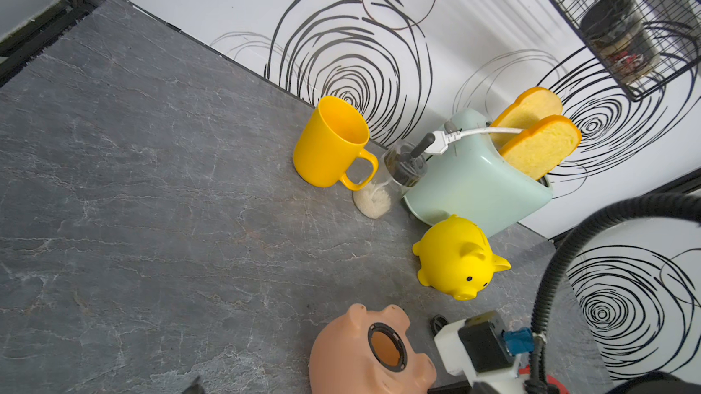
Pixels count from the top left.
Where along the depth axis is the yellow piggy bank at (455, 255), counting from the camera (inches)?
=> 15.8 inches
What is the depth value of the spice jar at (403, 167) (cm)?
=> 38.4 centimeters
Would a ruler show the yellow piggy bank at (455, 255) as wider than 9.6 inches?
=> No
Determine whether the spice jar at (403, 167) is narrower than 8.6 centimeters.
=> Yes
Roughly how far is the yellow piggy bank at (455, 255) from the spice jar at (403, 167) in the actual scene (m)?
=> 0.139 meters
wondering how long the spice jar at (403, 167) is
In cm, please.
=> 11.3 centimeters
